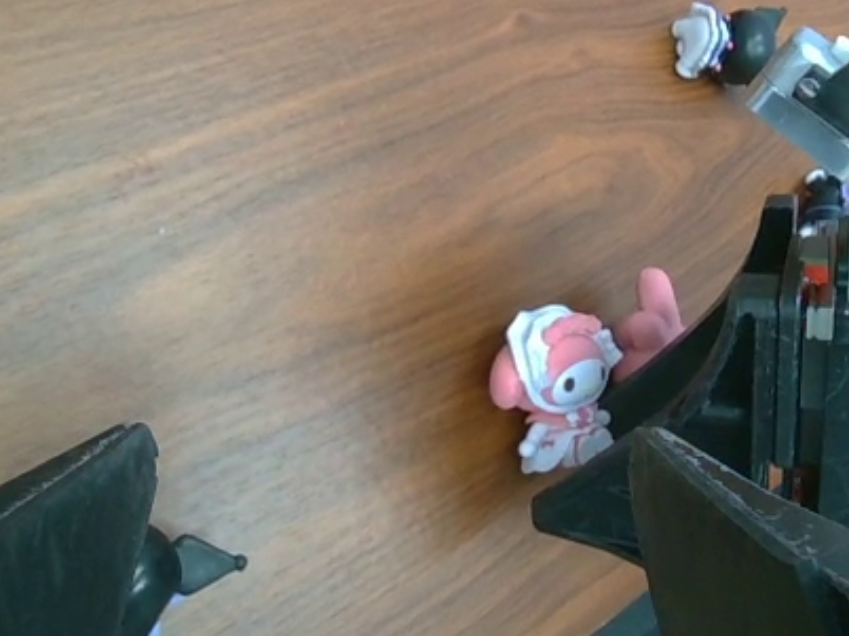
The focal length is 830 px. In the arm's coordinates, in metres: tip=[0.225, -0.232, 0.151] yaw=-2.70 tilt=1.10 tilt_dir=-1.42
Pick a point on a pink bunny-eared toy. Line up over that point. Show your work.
Pink bunny-eared toy: at (552, 368)
Spot straight below the gripper: (192, 452)
Error right in the picture ≈ 0.119 m
Error up in the picture ≈ 0.030 m
Picture right, in the arm's axes = (cos(yaw), sin(yaw)) = (cos(-2.70), sin(-2.70)) = (-0.904, -0.427)
Picture up, in the arm's axes = (-sin(yaw), cos(yaw)) = (0.427, -0.904)
Move = error right × picture right + error up × picture up = 0.119 × (-0.904, -0.427) + 0.030 × (0.427, -0.904) = (-0.095, -0.078) m
Goal = tip + move = (0.225, -0.232) + (-0.095, -0.078) = (0.130, -0.310) m
Distance to move = √((-0.095)² + (-0.078)²) = 0.123 m
Lined up to begin with (within 0.02 m)? 0.123 ≥ 0.02, so no
